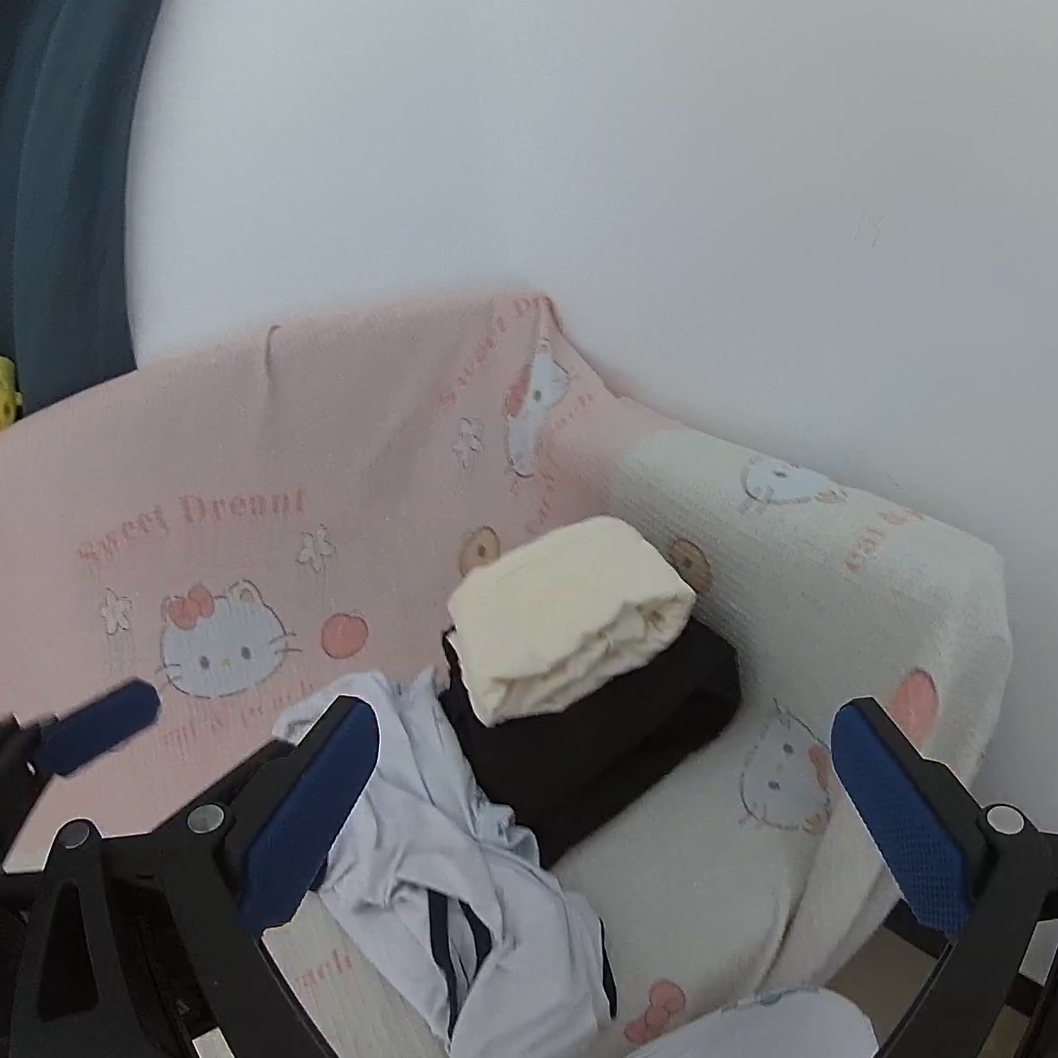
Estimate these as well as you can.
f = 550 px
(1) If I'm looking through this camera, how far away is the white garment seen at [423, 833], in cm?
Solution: 36.4 centimeters
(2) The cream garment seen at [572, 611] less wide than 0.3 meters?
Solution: yes
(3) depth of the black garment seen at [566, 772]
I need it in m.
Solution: 0.400 meters
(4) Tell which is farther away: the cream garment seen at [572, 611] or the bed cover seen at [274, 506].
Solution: the bed cover
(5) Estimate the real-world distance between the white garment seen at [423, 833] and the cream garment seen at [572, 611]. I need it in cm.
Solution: 21.5 centimeters
